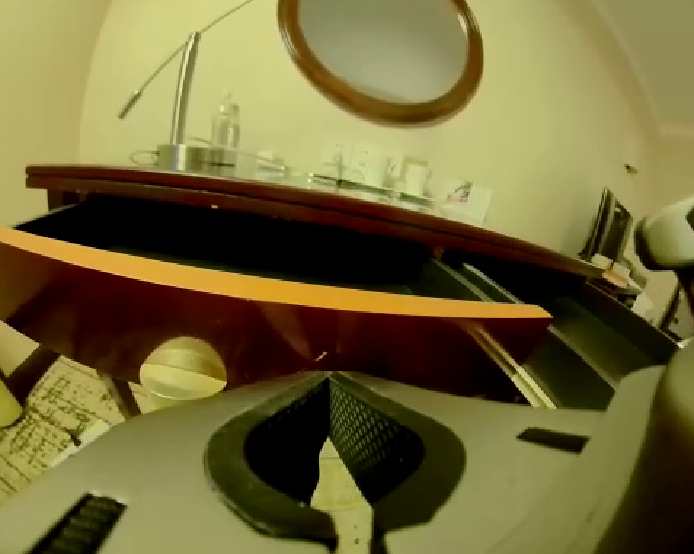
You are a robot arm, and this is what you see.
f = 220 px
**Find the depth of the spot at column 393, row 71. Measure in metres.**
0.569 m

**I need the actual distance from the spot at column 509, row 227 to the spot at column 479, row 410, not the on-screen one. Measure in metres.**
1.169 m

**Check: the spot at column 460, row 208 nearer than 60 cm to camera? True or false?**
false

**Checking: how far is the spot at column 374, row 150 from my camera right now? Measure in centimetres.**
68.5 cm

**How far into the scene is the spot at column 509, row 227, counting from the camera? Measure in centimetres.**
92.9 cm

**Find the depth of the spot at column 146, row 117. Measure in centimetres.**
45.7 cm

